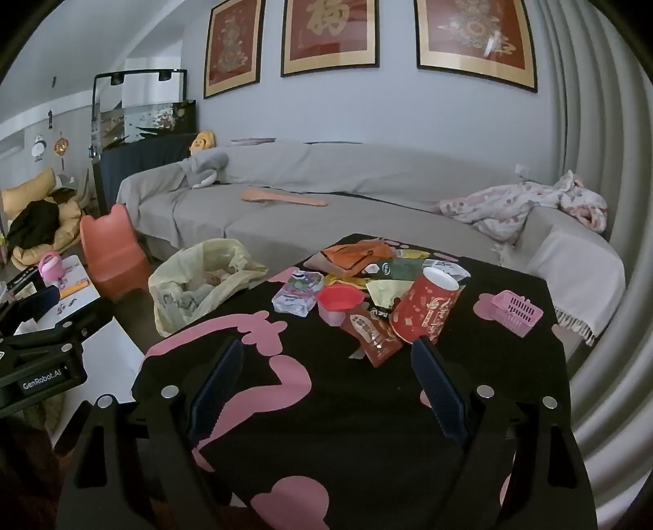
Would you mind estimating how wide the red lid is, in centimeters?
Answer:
around 6.9 cm
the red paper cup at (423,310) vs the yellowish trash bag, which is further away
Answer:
the yellowish trash bag
